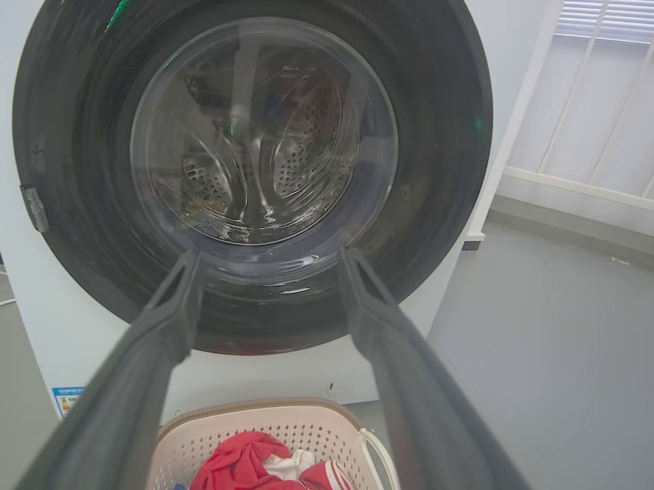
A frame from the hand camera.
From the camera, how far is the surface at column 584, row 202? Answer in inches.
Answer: 68.2
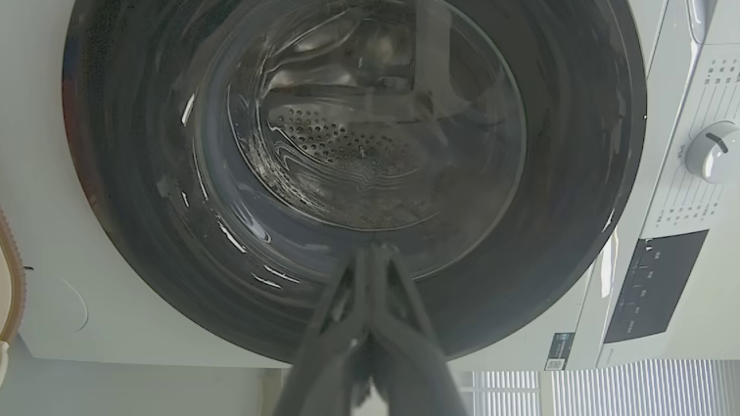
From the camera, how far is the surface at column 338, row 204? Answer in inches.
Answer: 21.5
